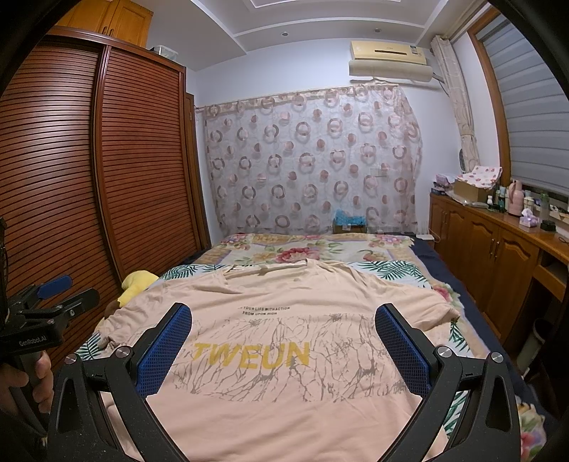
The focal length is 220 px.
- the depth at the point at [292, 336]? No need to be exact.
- Approximately 32 centimetres
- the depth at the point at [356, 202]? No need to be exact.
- Approximately 204 centimetres
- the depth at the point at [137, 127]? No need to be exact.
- Approximately 83 centimetres
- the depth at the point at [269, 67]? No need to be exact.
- Approximately 173 centimetres
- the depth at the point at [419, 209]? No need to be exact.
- Approximately 192 centimetres
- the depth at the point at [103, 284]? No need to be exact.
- Approximately 72 centimetres
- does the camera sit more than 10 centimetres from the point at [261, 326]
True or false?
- True
